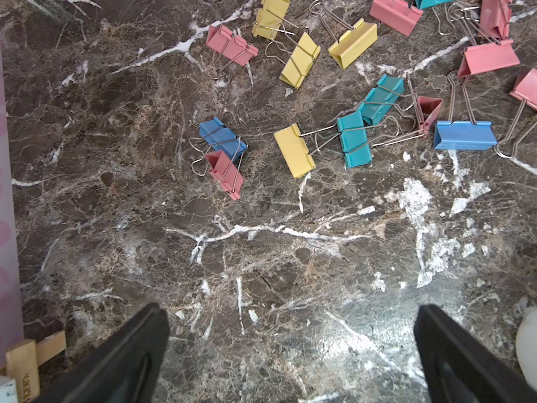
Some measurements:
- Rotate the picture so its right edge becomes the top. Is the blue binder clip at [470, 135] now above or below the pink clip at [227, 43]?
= above
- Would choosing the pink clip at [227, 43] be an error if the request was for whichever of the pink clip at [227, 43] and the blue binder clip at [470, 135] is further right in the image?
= yes
